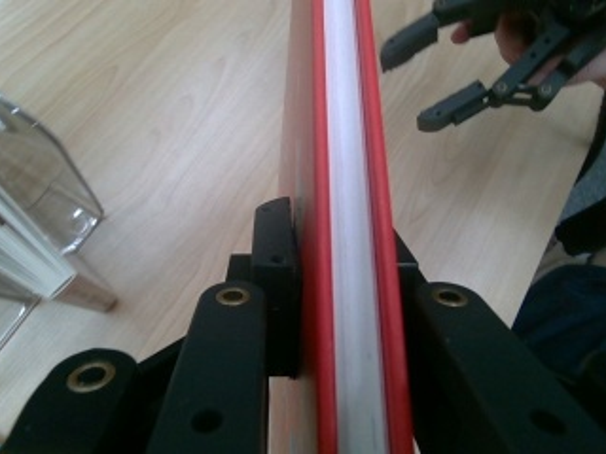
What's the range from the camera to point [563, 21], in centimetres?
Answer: 24.1 cm
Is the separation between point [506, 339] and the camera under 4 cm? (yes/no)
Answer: no
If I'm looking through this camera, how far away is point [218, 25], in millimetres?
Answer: 371 mm
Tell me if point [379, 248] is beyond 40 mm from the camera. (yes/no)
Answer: yes
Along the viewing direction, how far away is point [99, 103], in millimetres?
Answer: 324 mm
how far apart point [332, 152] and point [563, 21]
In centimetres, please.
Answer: 24.2 cm
